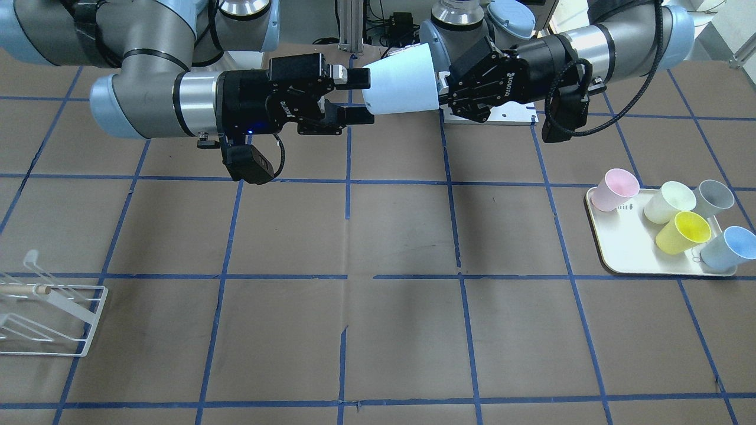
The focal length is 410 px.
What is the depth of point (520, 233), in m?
0.920
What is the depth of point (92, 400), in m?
0.716
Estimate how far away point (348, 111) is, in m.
0.536
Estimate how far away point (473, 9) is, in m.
0.877
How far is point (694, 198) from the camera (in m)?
0.901
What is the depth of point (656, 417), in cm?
74.5
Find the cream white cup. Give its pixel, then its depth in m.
(663, 204), 0.896 m
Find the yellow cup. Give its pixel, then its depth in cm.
(687, 229), 89.2 cm
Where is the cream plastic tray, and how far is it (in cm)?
(625, 238), 92.6 cm
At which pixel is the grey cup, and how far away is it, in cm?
(711, 197), 93.0 cm
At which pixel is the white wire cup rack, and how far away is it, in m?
(42, 314), 0.782 m
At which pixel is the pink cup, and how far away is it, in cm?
(618, 186), 94.3 cm
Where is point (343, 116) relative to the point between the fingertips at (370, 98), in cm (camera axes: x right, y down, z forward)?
-3.6, 1.1, 4.5
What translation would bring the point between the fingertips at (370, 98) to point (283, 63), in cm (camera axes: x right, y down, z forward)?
-8.9, -1.8, -6.4
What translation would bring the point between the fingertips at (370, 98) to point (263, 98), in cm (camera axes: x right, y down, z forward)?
-11.9, 1.0, -3.1
